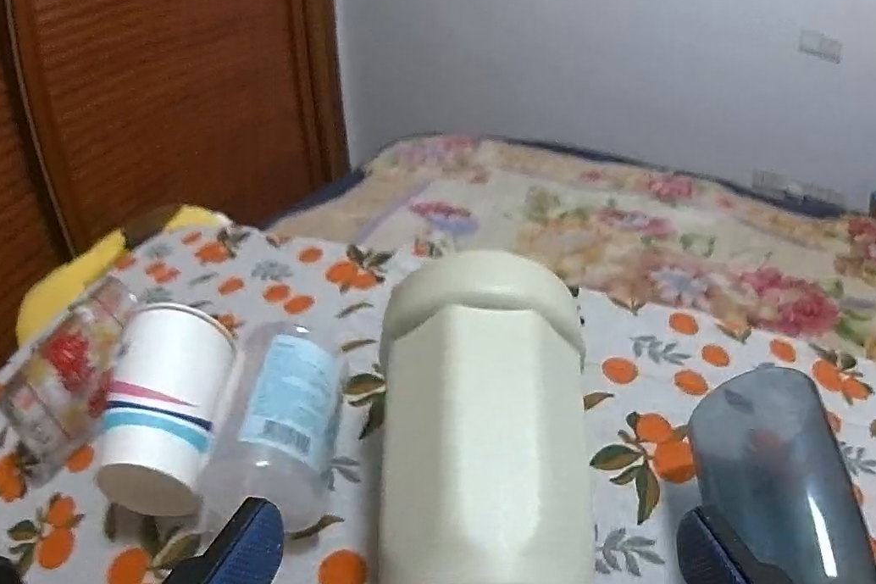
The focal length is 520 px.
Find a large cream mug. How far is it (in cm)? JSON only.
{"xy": [486, 459], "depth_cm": 15.4}
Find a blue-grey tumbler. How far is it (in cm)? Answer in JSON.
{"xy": [783, 468], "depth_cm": 16.5}
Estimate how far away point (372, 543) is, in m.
0.21
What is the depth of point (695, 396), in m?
0.27
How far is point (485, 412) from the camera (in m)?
0.17
